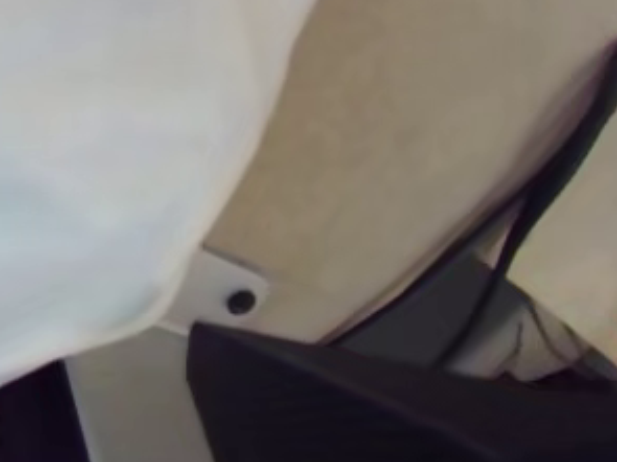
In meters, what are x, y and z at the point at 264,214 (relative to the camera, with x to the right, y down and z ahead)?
(-0.011, -0.004, 0.173)

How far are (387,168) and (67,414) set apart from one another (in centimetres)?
9.7

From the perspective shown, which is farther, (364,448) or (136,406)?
(136,406)

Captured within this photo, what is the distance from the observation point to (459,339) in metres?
0.266

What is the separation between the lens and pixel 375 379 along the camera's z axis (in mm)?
78

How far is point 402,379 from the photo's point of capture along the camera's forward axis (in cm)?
7.8

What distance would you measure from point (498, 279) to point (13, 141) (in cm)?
17.5

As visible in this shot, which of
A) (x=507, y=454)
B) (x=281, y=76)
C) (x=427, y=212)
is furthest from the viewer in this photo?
(x=427, y=212)

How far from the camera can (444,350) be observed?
0.269 metres

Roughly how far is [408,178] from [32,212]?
0.338ft

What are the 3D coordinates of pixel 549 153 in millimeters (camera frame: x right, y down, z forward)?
(78, -21, 220)

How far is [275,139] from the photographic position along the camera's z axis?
0.518 feet

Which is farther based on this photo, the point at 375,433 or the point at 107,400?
the point at 107,400

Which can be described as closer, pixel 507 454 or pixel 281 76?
pixel 507 454

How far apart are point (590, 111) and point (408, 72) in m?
0.081

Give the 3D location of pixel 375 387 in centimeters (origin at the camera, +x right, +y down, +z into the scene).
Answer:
(0.8, 1.6, 7.4)

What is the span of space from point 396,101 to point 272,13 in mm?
48

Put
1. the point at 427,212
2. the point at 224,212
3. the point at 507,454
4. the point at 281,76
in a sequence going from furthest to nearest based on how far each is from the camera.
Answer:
the point at 427,212 → the point at 224,212 → the point at 281,76 → the point at 507,454

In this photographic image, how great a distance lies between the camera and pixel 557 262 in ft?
0.933

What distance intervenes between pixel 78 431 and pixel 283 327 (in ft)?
0.275

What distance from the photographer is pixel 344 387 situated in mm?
77

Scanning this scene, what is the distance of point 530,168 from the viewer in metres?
0.219

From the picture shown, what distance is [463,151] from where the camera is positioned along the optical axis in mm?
196
